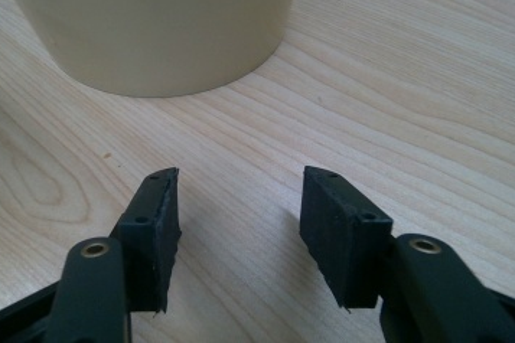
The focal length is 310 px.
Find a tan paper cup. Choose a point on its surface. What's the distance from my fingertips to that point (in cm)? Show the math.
Where the fingertips would meet: at (239, 188), depth ≈ 11.2 cm
Tan paper cup: at (143, 46), depth ≈ 11.9 cm
Forward = object depth - fingertip depth = 11.9 - 11.2 = 0.7 cm
Right of the fingertips ≈ -3.6 cm
Down from the fingertips ≈ -5.3 cm
Straight-line distance = √(forward² + right² + down²) = √(0.7² + (-3.6)² + (-5.3)²) = 6.4 cm
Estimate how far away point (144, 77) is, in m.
0.132
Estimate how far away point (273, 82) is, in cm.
14.8
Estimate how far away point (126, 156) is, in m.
0.126
